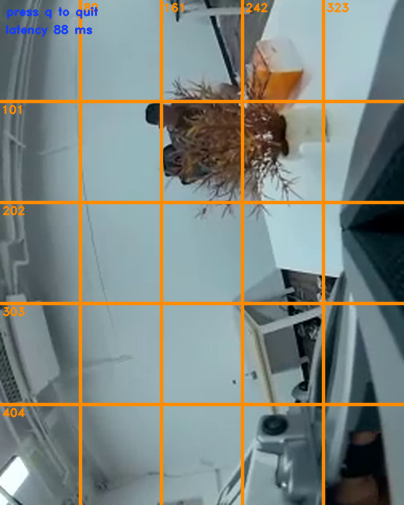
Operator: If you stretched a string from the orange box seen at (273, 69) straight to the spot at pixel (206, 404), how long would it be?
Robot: Approx. 3.17 m
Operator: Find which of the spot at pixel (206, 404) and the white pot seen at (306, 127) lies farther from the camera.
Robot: The spot at pixel (206, 404)
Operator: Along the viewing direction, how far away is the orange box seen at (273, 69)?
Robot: Approx. 0.36 m
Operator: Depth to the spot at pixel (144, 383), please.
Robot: Approx. 2.66 m
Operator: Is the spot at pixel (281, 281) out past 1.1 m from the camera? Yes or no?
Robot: Yes
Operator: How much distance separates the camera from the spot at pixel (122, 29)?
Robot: Approx. 2.66 m
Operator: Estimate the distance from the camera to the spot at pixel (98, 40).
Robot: Approx. 2.66 m
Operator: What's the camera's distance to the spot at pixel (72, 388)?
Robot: Approx. 2.62 m
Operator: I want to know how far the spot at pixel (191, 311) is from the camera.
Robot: Approx. 2.67 m
